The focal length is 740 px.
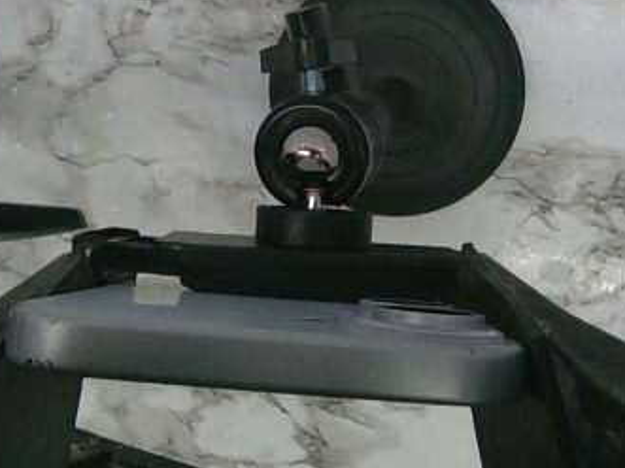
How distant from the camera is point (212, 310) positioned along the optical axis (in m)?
0.119

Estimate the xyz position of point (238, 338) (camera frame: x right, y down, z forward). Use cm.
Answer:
(-1.0, 1.4, 10.3)

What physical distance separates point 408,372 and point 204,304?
0.124 feet

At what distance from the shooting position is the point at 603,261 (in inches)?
13.50

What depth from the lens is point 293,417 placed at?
1.286 feet

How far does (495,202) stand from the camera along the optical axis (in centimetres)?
34.3

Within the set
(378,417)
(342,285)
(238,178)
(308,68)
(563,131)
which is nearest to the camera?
(342,285)

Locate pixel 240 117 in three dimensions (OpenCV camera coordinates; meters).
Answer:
(-0.034, -0.055, 0.349)

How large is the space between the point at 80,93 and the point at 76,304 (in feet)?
0.883

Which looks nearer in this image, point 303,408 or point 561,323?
point 561,323

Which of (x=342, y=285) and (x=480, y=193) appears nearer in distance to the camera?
(x=342, y=285)

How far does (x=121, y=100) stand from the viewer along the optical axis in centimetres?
35.6

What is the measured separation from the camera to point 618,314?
1.145 feet

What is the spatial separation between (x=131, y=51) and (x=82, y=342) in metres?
0.270

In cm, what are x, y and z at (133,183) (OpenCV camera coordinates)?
(-8.9, -2.5, 36.8)

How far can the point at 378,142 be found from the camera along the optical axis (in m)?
0.172

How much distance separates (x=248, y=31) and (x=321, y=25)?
163mm

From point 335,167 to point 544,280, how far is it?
0.214 meters

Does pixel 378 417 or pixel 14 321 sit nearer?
pixel 14 321

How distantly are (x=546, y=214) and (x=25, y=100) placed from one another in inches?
10.15

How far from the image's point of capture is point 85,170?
0.370 m

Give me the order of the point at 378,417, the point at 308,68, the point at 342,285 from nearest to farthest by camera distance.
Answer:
the point at 342,285 < the point at 308,68 < the point at 378,417

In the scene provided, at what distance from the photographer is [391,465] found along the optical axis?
391 millimetres
